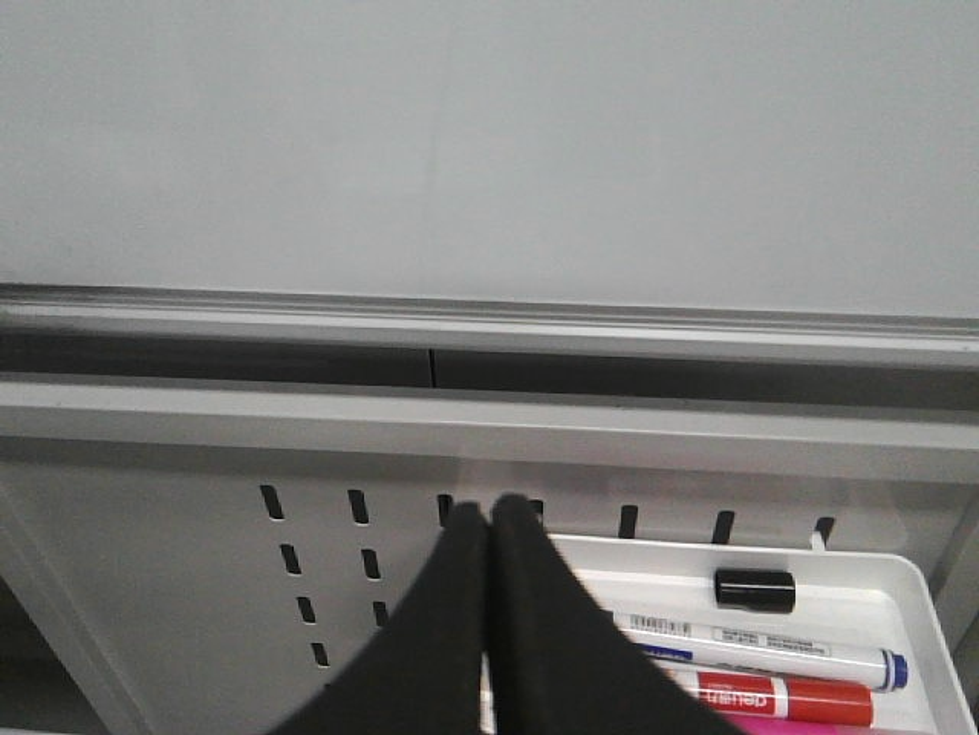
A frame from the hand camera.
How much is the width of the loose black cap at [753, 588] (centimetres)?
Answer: approximately 1.8 cm
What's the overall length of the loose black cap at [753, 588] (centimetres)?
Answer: approximately 3.2 cm
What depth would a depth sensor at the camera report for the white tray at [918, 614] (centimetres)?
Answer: approximately 30.4 cm
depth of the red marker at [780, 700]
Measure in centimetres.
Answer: approximately 28.4 cm
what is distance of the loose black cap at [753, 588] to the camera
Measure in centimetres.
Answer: approximately 31.9 cm
